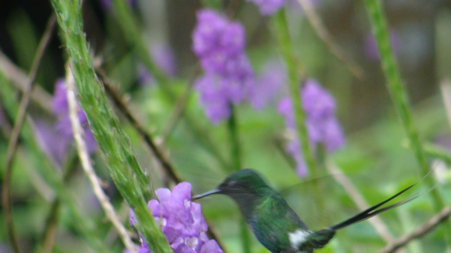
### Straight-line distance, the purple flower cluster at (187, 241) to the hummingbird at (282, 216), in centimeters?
9 centimeters.

